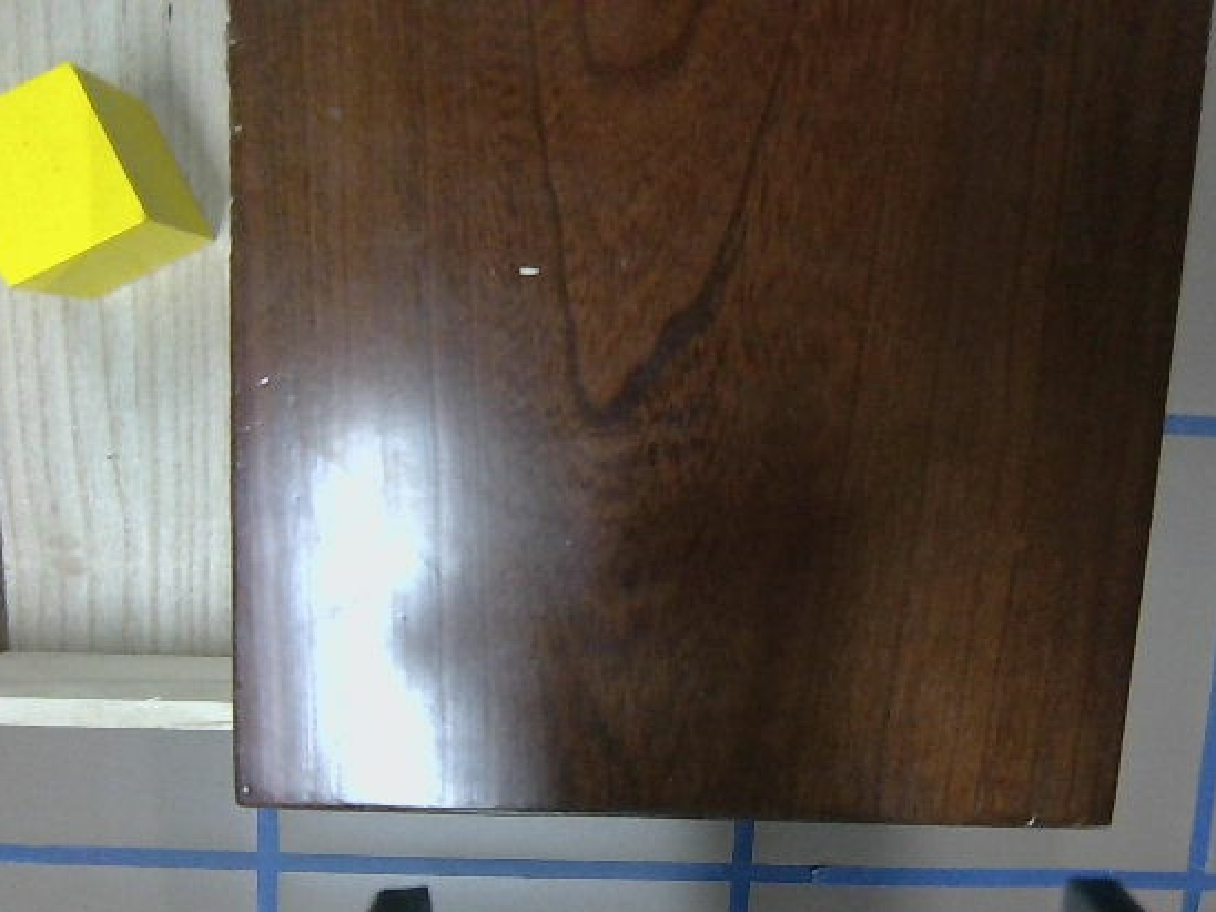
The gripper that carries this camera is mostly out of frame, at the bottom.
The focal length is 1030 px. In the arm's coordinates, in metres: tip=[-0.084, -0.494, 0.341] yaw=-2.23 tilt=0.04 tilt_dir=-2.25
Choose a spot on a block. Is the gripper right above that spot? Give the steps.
Block: pixel (65, 176)
Spot straight below the gripper: (686, 682)
Gap right in the image ≈ -0.180 m
Gap up in the image ≈ 0.151 m
Image right, in the arm's axes = (cos(yaw), sin(yaw)) = (cos(-2.23), sin(-2.23)) = (-0.612, -0.790)
Image up, in the arm's axes = (-sin(yaw), cos(yaw)) = (0.790, -0.612)
Move = gap right × image right + gap up × image up = -0.180 × (-0.612, -0.790) + 0.151 × (0.790, -0.612) = (0.229, 0.050) m
Goal = tip + move = (-0.084, -0.494) + (0.229, 0.050) = (0.145, -0.444) m
Length of the move = √(0.229² + 0.050²) = 0.234 m
Lined up (within 0.02 m)? 0.234 ≥ 0.02, so no
